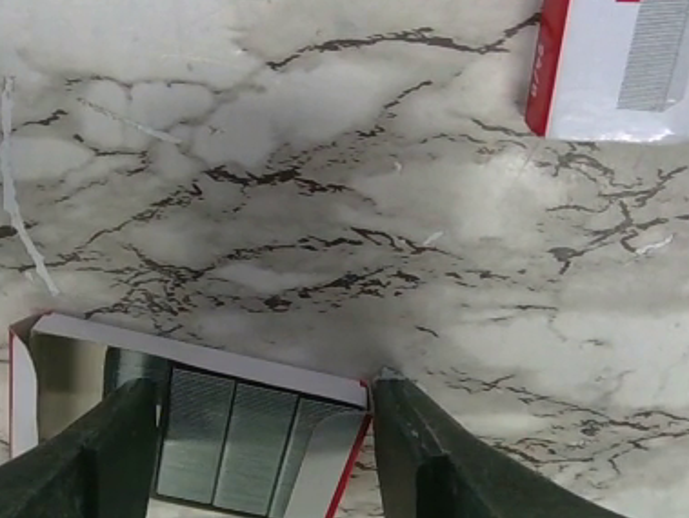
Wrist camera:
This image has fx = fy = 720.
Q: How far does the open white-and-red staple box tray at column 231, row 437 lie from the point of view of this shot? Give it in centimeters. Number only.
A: 14.4
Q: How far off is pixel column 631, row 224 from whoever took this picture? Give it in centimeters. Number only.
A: 13.1
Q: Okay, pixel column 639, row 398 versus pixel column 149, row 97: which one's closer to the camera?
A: pixel column 149, row 97
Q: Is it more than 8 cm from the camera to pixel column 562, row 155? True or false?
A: True.
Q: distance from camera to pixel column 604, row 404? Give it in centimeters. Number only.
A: 15.1
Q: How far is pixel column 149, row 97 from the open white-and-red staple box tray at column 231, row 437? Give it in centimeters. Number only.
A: 6.9
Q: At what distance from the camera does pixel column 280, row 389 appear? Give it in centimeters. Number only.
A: 14.0
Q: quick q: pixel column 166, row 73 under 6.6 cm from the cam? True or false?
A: False.
